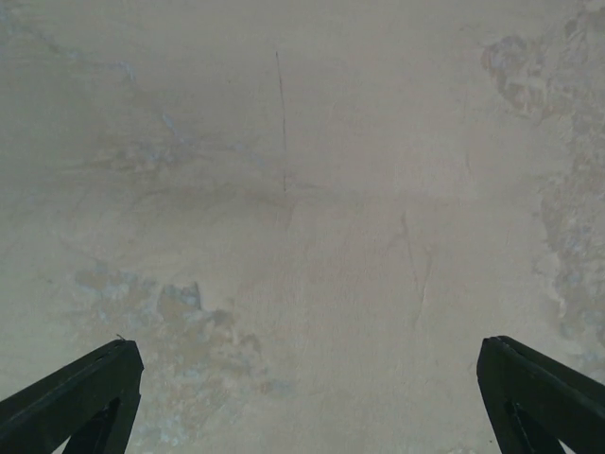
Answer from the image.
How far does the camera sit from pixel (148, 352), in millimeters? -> Somewhere near 215 mm.
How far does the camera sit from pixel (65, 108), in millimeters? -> Somewhere near 236 mm.
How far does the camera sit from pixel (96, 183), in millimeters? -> Somewhere near 230 mm.
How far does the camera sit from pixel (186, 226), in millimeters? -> Somewhere near 235 mm.
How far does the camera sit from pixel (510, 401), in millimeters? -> Somewhere near 81 mm.
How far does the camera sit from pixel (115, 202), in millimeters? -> Somewhere near 230 mm.
